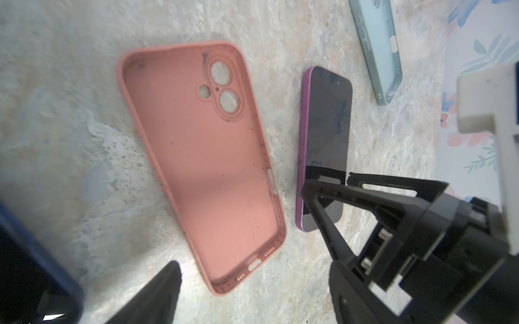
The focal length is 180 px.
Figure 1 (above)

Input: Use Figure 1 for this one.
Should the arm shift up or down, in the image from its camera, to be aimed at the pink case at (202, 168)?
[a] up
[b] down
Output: a
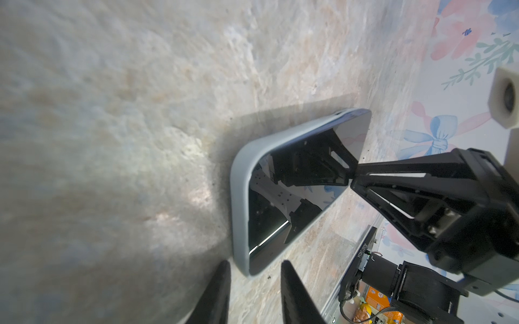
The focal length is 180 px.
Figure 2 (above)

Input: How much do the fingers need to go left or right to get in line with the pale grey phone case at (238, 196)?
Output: left 6 mm
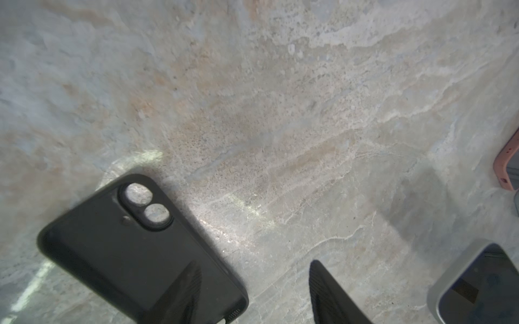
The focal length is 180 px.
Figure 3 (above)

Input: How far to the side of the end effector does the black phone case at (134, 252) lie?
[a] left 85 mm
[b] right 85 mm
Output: a
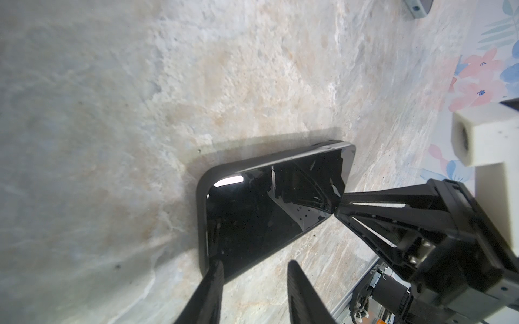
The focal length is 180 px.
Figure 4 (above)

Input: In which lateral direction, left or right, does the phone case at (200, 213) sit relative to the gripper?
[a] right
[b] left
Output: b
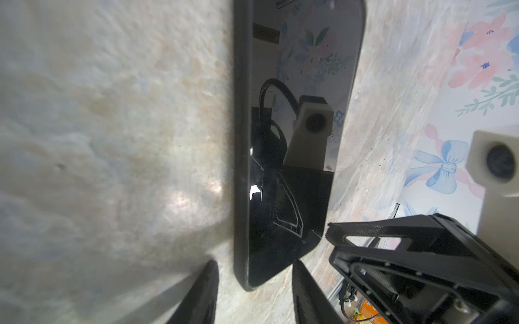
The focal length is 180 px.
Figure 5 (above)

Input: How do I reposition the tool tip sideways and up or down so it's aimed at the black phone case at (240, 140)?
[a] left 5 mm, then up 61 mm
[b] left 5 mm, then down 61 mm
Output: a
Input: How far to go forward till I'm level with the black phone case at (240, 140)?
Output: 16 mm
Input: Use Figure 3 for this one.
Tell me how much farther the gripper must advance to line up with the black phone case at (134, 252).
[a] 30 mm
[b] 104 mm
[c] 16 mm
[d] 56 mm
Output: a
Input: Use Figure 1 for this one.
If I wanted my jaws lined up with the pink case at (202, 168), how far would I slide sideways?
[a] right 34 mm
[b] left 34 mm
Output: b
